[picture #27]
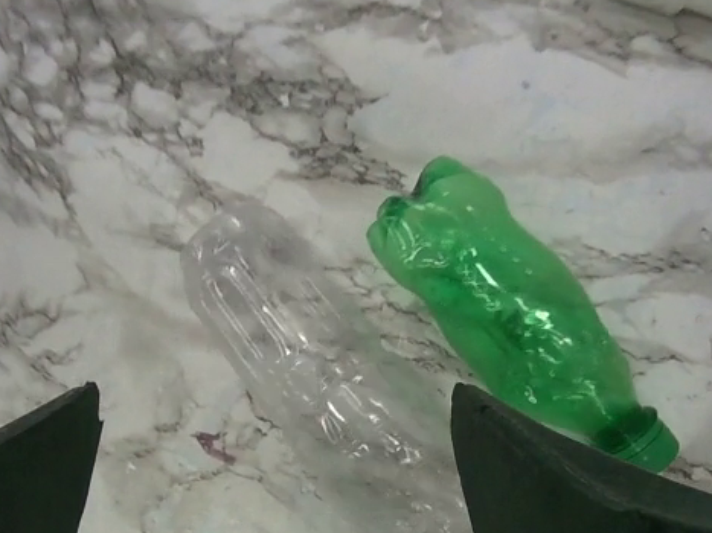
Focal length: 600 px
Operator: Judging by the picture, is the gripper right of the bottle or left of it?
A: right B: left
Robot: B
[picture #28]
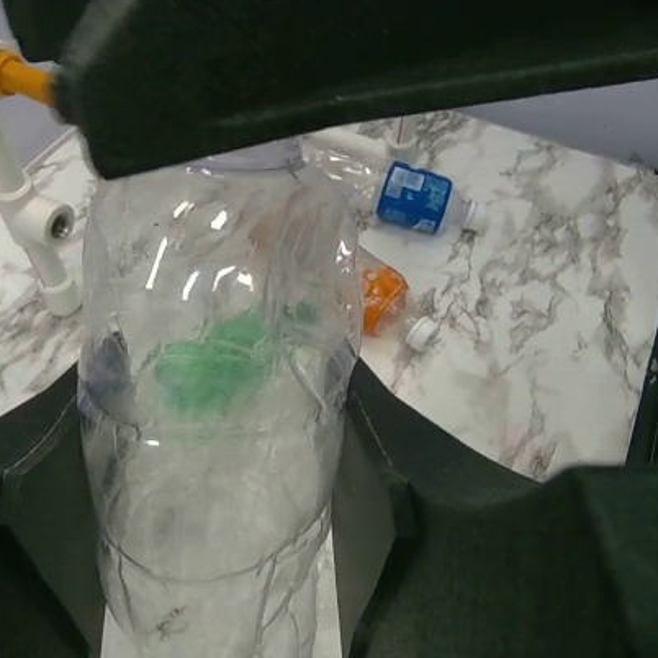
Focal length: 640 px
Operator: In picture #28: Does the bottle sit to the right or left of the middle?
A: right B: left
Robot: B
